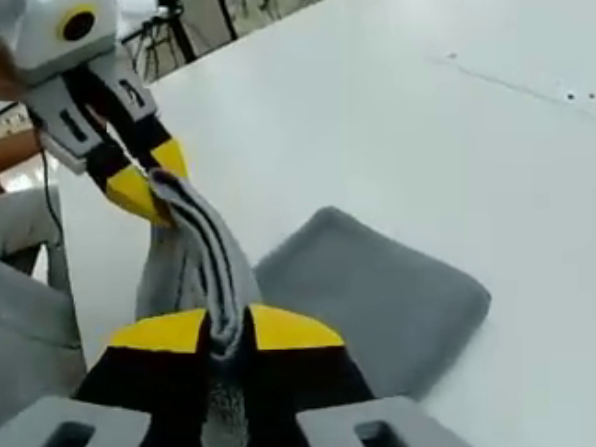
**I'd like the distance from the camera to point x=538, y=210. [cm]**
31.1

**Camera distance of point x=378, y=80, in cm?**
53.3

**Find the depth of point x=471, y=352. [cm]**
25.1

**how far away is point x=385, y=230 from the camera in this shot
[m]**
0.349

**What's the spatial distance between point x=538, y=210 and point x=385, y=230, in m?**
0.149

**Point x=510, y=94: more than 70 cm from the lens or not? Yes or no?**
no

